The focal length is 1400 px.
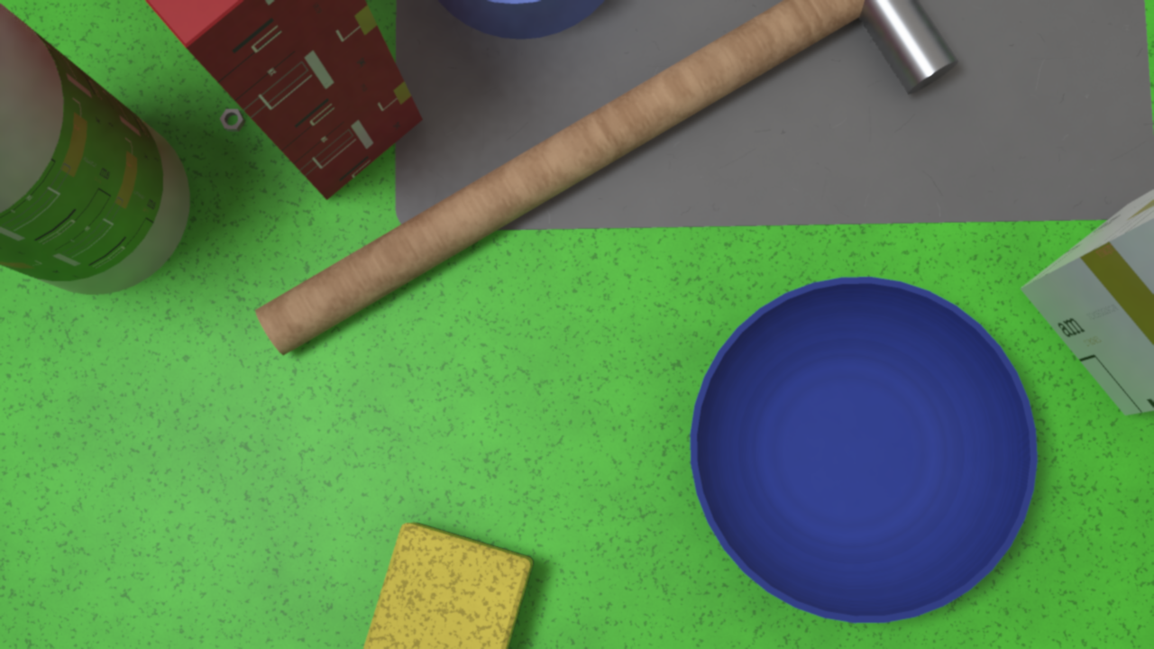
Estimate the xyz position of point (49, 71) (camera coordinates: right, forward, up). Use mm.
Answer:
(-189, 500, 91)

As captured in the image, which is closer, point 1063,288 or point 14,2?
point 1063,288

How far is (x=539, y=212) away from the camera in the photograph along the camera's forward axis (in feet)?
2.16

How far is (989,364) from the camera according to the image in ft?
2.01

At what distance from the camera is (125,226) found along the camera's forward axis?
59.6 cm

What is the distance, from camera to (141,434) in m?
0.65

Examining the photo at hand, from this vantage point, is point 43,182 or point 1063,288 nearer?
point 43,182

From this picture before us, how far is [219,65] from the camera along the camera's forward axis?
1.530 feet

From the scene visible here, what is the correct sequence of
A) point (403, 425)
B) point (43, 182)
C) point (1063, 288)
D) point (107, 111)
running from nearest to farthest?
point (43, 182) < point (107, 111) < point (1063, 288) < point (403, 425)

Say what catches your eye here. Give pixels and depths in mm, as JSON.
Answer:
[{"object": "nut", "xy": [226, 116], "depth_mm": 665}]

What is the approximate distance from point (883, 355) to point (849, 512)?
73mm

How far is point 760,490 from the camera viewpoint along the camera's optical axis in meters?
0.63

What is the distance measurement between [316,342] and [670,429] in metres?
0.17

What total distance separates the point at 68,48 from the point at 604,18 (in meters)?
0.26

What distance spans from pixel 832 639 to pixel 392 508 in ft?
0.68

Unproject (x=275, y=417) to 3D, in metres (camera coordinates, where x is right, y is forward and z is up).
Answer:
(-0.140, 0.649, -0.043)

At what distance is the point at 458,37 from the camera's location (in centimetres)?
66.9

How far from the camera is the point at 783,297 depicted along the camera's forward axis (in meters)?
0.61
